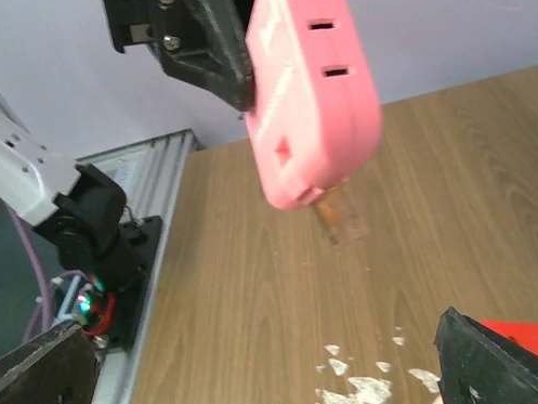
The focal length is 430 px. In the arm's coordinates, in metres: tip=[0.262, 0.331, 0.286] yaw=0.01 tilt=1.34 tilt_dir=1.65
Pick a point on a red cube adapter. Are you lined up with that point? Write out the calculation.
Red cube adapter: pixel (314, 118)
Going straight down, the gripper lands: below the picture
Error right in the picture ≈ 0.021 m
Error up in the picture ≈ 0.034 m
Picture right, in the arm's axes = (cos(yaw), sin(yaw)) = (cos(0.01), sin(0.01)) = (1.000, 0.010)
Picture up, in the arm's axes = (-sin(yaw), cos(yaw)) = (-0.010, 1.000)
Move = error right * picture right + error up * picture up = 0.021 * (1.000, 0.010) + 0.034 * (-0.010, 1.000) = (0.021, 0.034) m
New position = tip + move = (0.262, 0.331) + (0.021, 0.034) = (0.283, 0.365) m
Distance to move = sqrt(0.021^2 + 0.034^2) = 0.040 m
Lined up (within 0.02 m)? 0.040 >= 0.02, so no
